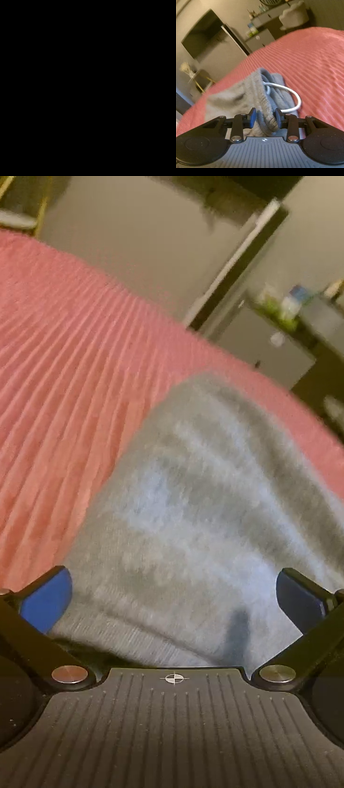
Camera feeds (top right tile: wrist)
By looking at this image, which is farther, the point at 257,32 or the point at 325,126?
the point at 257,32

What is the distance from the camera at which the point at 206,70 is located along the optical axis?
2021mm

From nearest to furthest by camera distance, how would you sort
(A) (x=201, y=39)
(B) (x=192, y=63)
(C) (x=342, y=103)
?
1. (C) (x=342, y=103)
2. (A) (x=201, y=39)
3. (B) (x=192, y=63)

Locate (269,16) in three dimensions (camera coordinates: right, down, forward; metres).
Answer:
(0.136, -1.040, 1.204)

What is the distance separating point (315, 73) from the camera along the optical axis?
0.242m

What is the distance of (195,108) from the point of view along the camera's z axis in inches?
27.01

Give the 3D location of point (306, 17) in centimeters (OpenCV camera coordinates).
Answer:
(65.3, -97.9, 103.1)

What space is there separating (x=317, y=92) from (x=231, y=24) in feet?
6.233

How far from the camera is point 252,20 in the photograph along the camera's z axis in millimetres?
1292

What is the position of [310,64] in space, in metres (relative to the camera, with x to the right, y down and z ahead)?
(0.161, -0.063, 0.275)

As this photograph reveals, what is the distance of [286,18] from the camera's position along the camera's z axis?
3.448ft

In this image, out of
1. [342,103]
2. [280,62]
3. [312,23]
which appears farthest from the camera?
[312,23]

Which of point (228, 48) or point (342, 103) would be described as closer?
point (342, 103)

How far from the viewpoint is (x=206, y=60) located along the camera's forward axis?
1.907 meters

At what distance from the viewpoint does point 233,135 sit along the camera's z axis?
0.061 metres

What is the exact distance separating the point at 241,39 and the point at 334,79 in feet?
6.002

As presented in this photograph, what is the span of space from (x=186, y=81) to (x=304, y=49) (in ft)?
8.801

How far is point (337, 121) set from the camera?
13.4cm

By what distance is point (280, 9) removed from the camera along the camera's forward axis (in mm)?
1138

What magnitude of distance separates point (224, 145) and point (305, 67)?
300mm

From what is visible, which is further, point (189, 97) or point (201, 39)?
point (189, 97)

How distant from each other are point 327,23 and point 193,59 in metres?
2.669

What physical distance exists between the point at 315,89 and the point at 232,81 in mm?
418
